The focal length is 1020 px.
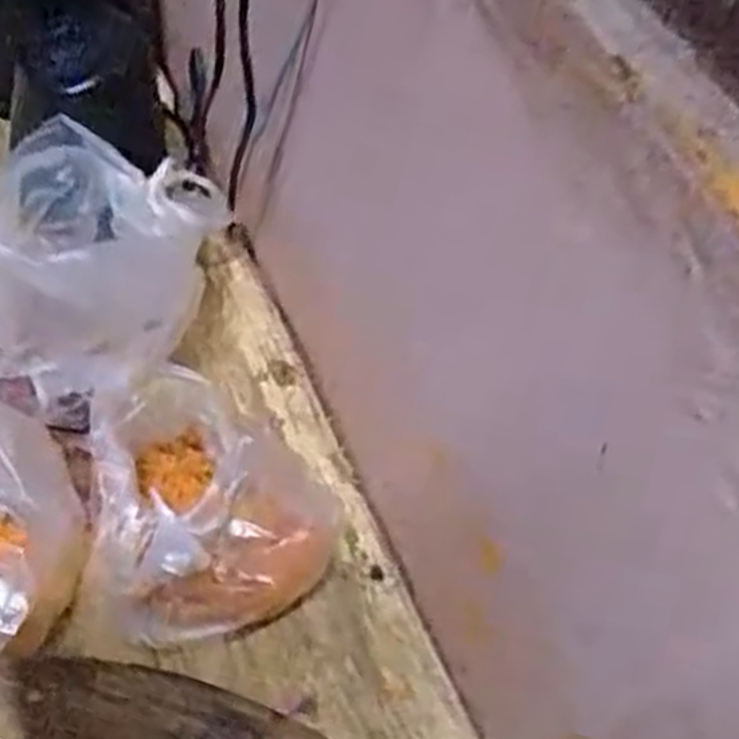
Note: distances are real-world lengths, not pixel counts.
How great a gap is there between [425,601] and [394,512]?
0.187 ft

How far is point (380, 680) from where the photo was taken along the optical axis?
54.6 centimetres

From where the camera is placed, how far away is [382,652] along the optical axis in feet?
1.827

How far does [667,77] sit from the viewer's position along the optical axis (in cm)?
34.3

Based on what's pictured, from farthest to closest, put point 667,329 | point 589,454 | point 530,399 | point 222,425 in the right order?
point 222,425 → point 530,399 → point 589,454 → point 667,329

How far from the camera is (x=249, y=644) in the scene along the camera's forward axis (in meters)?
0.544

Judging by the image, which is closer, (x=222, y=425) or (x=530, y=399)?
(x=530, y=399)

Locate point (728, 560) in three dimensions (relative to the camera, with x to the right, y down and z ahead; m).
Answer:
(0.112, 0.063, 0.343)

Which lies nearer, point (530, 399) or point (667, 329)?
point (667, 329)

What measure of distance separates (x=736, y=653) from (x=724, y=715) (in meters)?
0.028

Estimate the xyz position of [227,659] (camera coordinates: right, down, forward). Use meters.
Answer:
(-0.078, 0.159, 0.537)

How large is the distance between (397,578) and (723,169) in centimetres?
33.6

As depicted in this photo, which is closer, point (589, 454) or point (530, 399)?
point (589, 454)

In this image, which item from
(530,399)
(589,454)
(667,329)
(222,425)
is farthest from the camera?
(222,425)

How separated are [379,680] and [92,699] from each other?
6.51 inches

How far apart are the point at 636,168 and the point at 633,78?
0.026 meters

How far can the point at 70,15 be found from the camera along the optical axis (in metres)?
0.734

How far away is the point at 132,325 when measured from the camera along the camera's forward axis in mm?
609

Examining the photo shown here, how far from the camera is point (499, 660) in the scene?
1.704 ft

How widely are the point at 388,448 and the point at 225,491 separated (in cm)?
12.1

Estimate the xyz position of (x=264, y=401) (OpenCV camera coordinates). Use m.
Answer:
(-0.070, 0.022, 0.659)

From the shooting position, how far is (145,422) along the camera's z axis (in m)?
0.562

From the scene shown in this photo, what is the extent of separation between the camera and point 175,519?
526 millimetres
